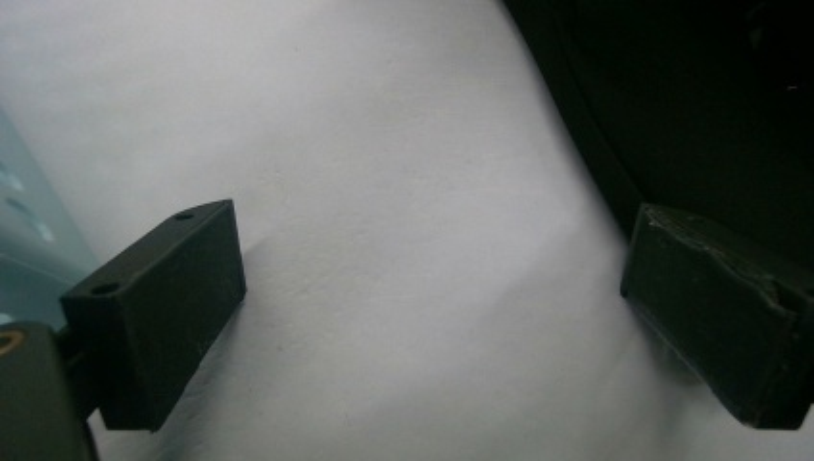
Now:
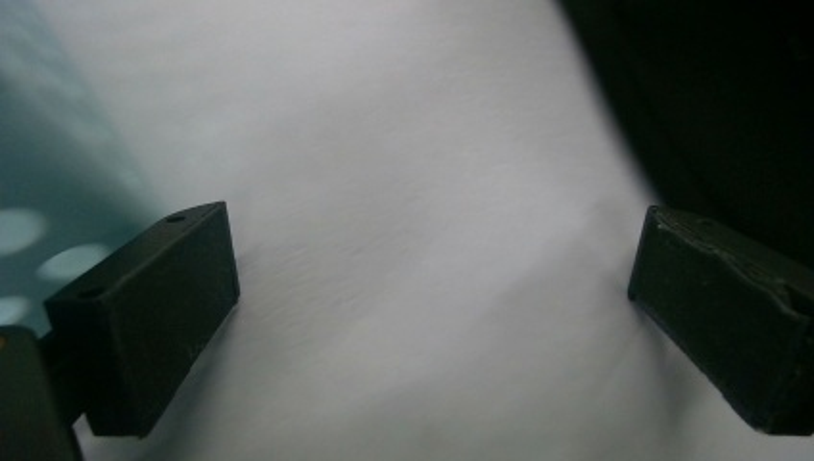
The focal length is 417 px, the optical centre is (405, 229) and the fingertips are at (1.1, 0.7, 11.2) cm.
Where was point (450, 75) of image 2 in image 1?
[411, 91]
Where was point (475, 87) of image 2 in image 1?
[436, 102]
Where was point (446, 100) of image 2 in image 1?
[409, 116]
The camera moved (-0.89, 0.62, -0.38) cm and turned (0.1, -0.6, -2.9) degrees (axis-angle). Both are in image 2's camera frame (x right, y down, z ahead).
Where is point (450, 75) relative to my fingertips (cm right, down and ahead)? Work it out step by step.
Same point in image 1: (411, 91)
Lens distortion: small
Without the rotation = (411, 91) rotated by (-0.1, 0.6, 2.9) degrees = (422, 92)
Parallax in x = 422 - 450 = -28 px
Pixels from centre = 422 - 405 = 17 px
Depth = (focal length × move right - pixels from centre × move ahead) / parallax = (417 × (-0.89) - 17 × (-0.38)) / (-28) = (-371.13 - (-6.46)) / (-28) = -364.67 / (-28) = 13.0 cm
Right of the camera = (x - centre x) × depth / focal length = (450 - 405) × 13.0 / 417 = 1.4 cm
Down from the camera = (y - centre y) × depth / focal length = (75 - 229) × 13.0 / 417 = -4.8 cm
Offset = (right, down, depth) - fingertips = (1.4, -4.8, 13.0) - (1.1, 0.7, 11.2) = (0.3, -5.5, 1.8) cm
Between the fingers? no
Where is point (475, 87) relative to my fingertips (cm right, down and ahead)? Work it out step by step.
Same point in image 1: (436, 102)
Lens distortion: small
Without the rotation = (436, 102) rotated by (-0.1, 0.6, 2.9) degrees = (447, 105)
Parallax in x = 447 - 475 = -28 px
Pixels from centre = 447 - 405 = 42 px
Depth = (focal length × move right - pixels from centre × move ahead) / parallax = (417 × (-0.89) - 42 × (-0.38)) / (-28) = (-371.13 - (-15.96)) / (-28) = -355.17 / (-28) = 12.7 cm
Right of the camera = (x - centre x) × depth / focal length = (475 - 405) × 12.7 / 417 = 2.1 cm
Down from the camera = (y - centre y) × depth / focal length = (87 - 229) × 12.7 / 417 = -4.3 cm
Offset = (right, down, depth) - fingertips = (2.1, -4.3, 12.7) - (1.1, 0.7, 11.2) = (1.0, -5.0, 1.5) cm
Between the fingers? no
